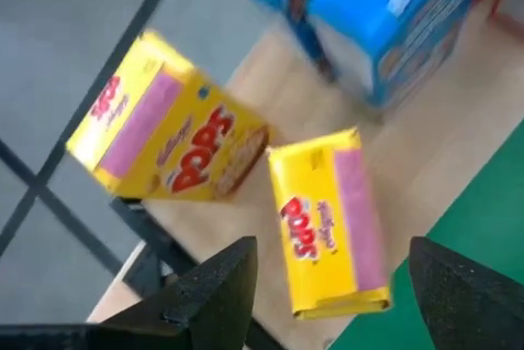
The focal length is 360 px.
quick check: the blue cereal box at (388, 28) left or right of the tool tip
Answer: Right
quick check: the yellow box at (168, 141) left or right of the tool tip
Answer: Left
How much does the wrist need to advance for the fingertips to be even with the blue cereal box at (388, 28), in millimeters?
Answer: 58 millimeters
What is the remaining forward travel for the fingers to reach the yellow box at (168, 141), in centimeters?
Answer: 8.0 centimeters
